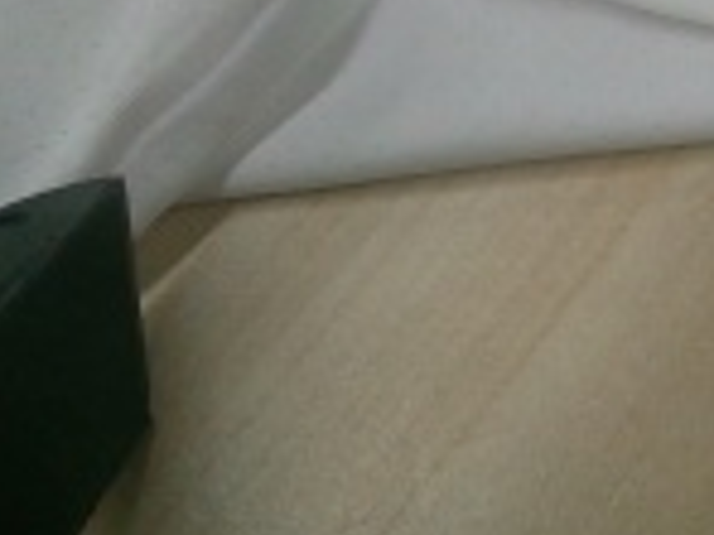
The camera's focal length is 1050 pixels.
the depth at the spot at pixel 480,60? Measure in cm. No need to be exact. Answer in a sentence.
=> Its depth is about 11 cm.
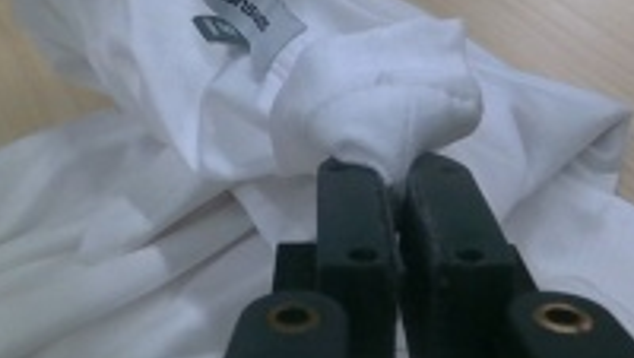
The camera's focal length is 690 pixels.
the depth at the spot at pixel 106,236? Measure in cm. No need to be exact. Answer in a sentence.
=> Its depth is about 23 cm.
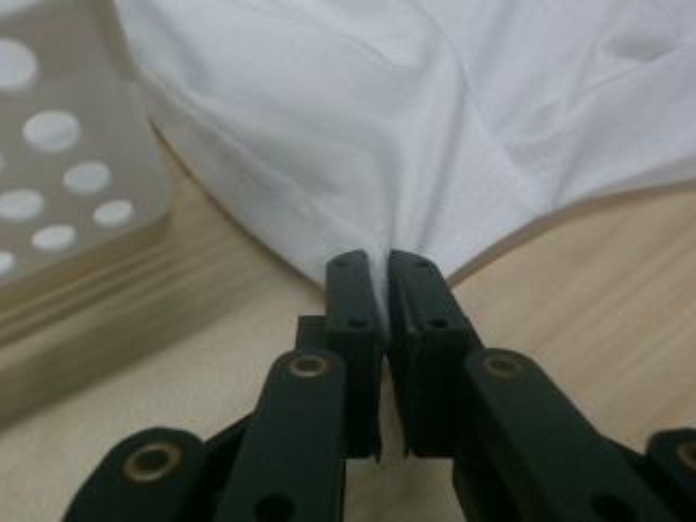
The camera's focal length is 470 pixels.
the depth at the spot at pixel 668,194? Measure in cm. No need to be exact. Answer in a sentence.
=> Its depth is about 14 cm.
